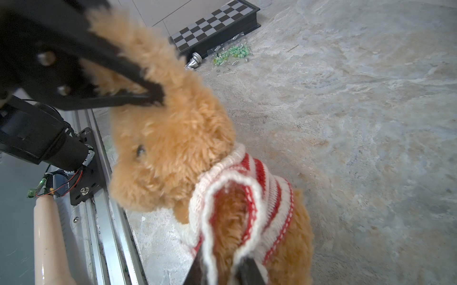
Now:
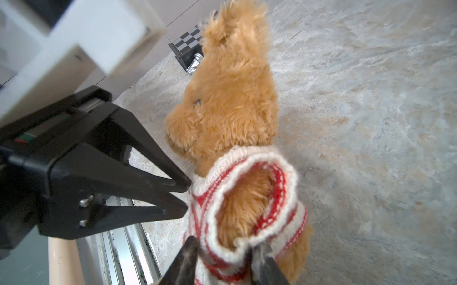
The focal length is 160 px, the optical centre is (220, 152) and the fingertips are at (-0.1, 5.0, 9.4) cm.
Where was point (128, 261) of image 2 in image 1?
[113, 256]
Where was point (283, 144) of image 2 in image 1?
[267, 159]
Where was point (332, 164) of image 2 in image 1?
[308, 183]
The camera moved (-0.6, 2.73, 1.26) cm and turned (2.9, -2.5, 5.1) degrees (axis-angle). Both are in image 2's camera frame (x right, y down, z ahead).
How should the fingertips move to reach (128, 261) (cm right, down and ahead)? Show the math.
In image 1: (113, 256)
Lens distortion: small, but non-square pixels can throw off triangulation
Depth ≈ 24.0 cm
Right of the camera ≈ -13.7 cm
Down from the camera ≈ 15.2 cm
From the fingertips = (right, down, depth) - fingertips = (-13.7, 15.2, 24.0) - (-0.1, 5.0, 9.4) = (-13.6, 10.2, 14.6) cm
If I closed now, would that point be between the fingertips? no
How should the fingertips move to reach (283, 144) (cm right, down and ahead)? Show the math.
In image 1: (267, 159)
Lens distortion: small, but non-square pixels can throw off triangulation
Depth ≈ 24.5 cm
Right of the camera = (x - centre x) × depth / focal length = (283 - 220) × 24.5 / 160 = 9.6 cm
Down from the camera = (y - centre y) × depth / focal length = (144 - 152) × 24.5 / 160 = -1.2 cm
From the fingertips = (right, down, depth) - fingertips = (9.6, -1.2, 24.5) - (-0.1, 5.0, 9.4) = (9.7, -6.2, 15.1) cm
If I closed now, would that point be between the fingertips? no
